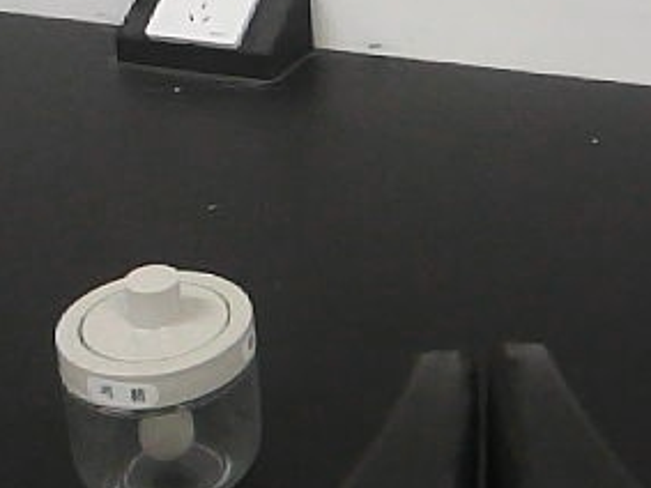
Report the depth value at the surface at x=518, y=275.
The surface at x=518, y=275 sits about 26 in away.
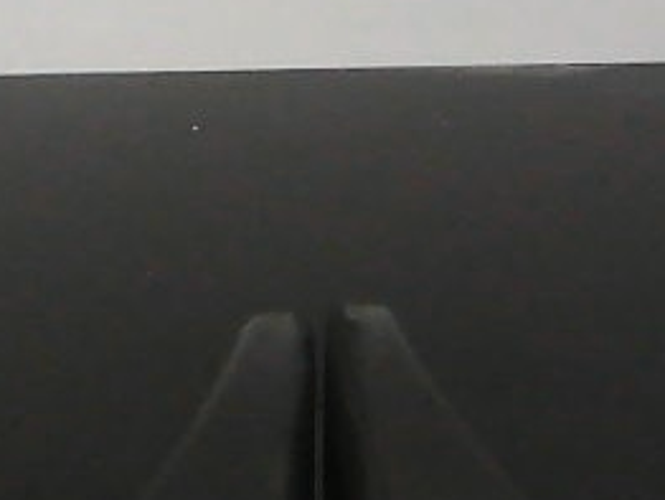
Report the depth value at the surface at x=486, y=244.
The surface at x=486, y=244 sits about 25 in away.
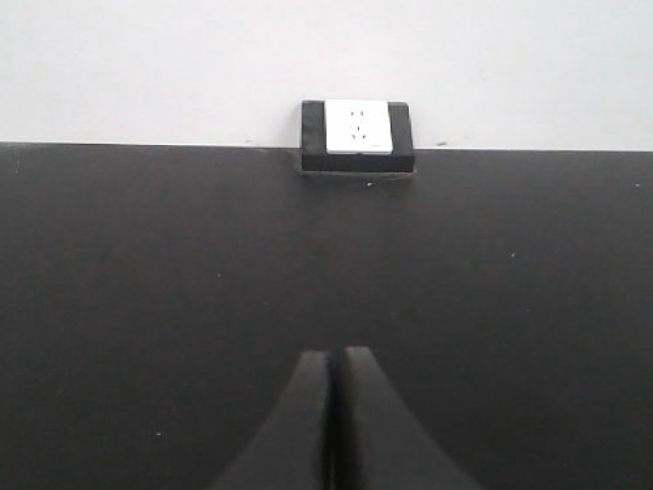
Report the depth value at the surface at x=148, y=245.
The surface at x=148, y=245 sits about 25 in away.
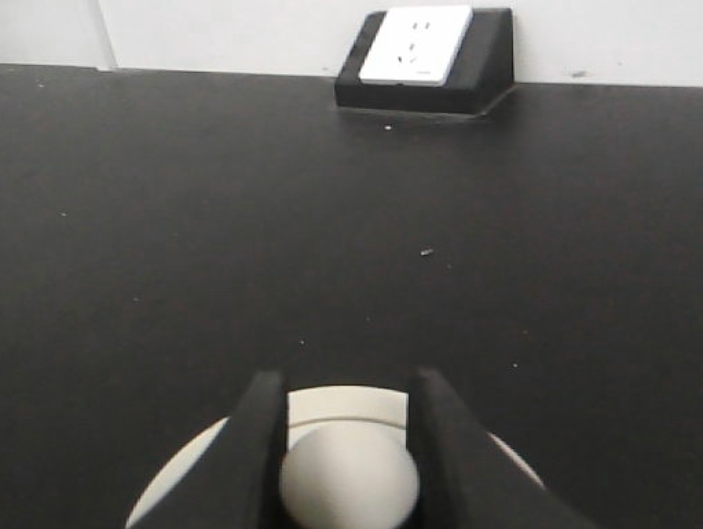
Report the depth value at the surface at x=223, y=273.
The surface at x=223, y=273 sits about 17 in away.
